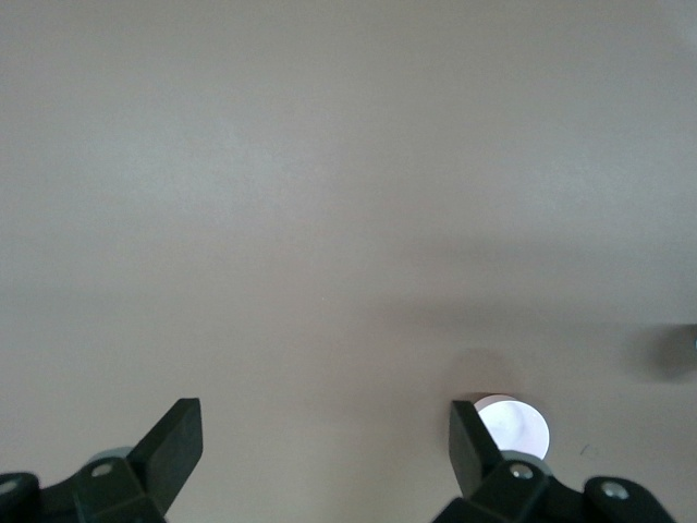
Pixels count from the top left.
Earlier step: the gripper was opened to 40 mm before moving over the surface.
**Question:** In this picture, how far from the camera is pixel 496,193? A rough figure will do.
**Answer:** Looks like 58 cm.

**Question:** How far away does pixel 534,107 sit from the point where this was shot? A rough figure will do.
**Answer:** It's roughly 57 cm from the lens.

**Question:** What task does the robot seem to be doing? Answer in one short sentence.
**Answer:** The exact task isn't clear, but the open gripper is over a plain surface and may be about to pick something up.

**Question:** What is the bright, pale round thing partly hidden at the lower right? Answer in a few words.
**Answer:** A pale, disc-topped object

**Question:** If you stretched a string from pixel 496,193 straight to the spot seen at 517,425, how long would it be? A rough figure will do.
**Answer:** roughly 33 cm

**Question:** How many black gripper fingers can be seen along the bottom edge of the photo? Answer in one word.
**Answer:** Two

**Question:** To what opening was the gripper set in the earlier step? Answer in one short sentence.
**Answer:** The gripper was opened to 40 mm.

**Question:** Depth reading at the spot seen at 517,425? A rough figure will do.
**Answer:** About 60 cm from the camera.

